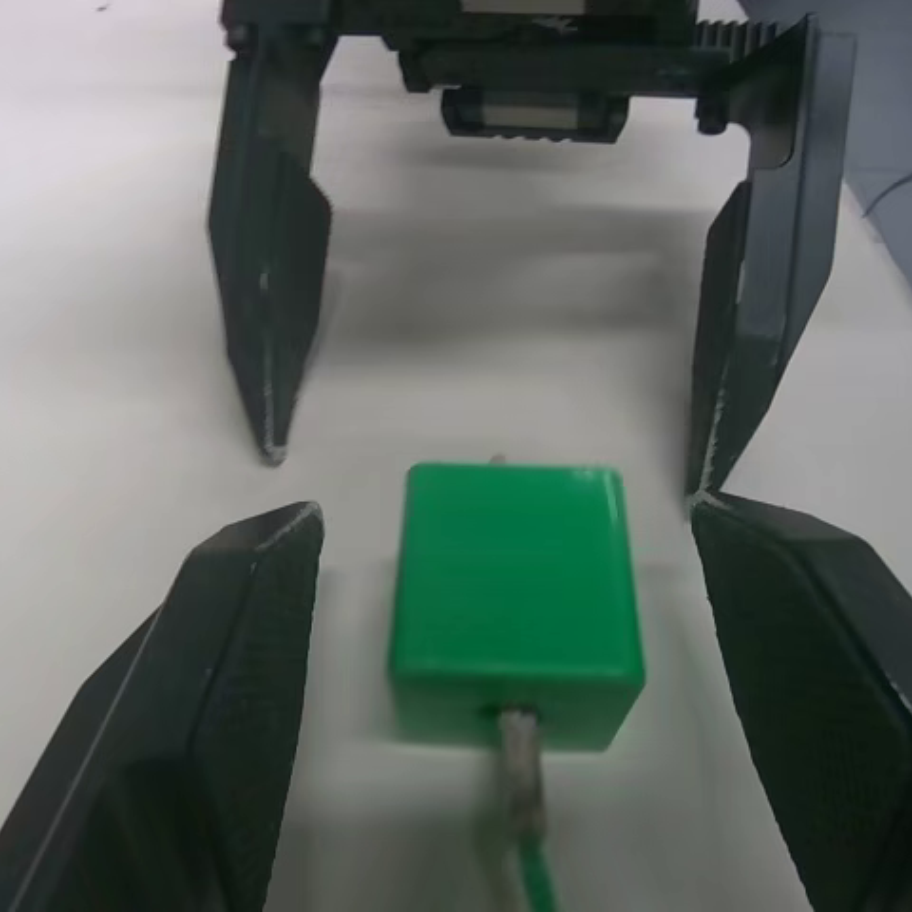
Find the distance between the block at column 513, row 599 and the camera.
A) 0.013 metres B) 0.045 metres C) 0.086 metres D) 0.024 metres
C) 0.086 metres
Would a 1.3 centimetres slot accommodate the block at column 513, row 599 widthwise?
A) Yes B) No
B) No
